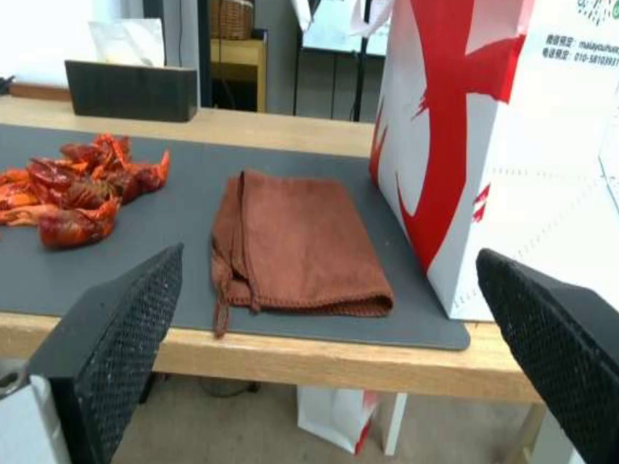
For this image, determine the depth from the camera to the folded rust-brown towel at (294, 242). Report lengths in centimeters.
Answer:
Its depth is about 35.8 centimeters.
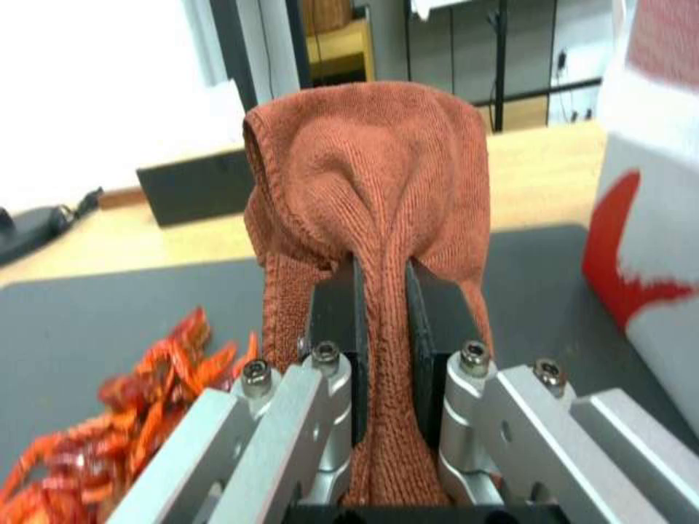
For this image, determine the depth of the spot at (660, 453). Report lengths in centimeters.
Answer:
Its depth is about 6.3 centimeters.
